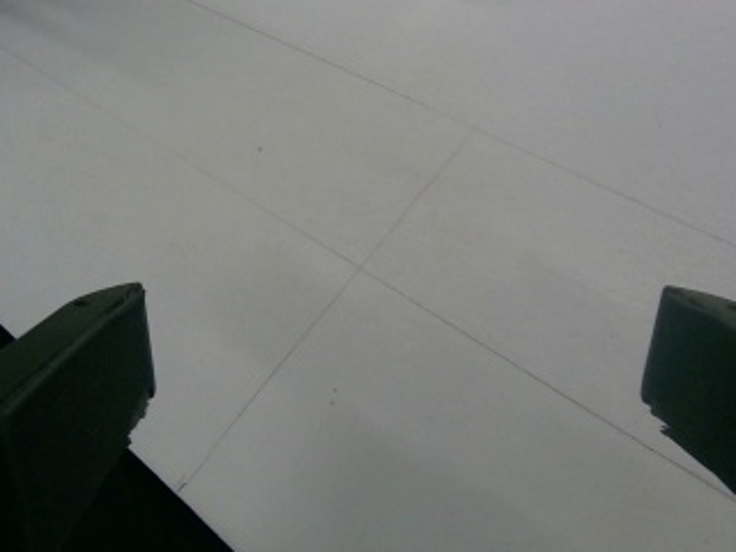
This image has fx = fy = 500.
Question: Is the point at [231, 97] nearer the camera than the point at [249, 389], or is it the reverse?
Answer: Should be the point at [249, 389].

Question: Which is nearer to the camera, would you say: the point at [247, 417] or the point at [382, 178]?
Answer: The point at [247, 417].

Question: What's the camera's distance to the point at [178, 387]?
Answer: Depth: 193 mm.

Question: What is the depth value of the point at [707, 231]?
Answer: It's 211 mm away.

